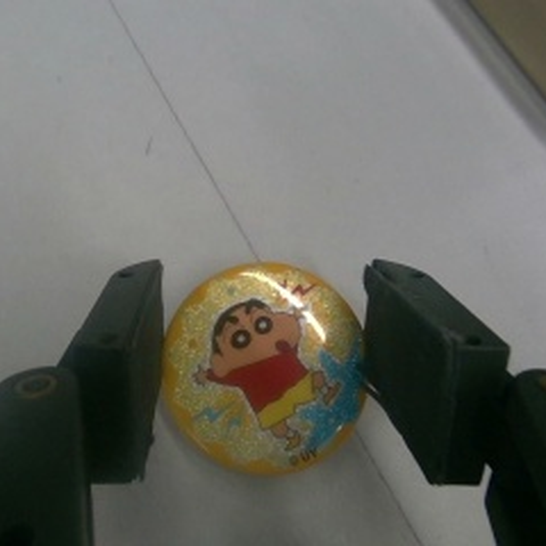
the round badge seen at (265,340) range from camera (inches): 3.5
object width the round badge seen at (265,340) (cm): 3.5
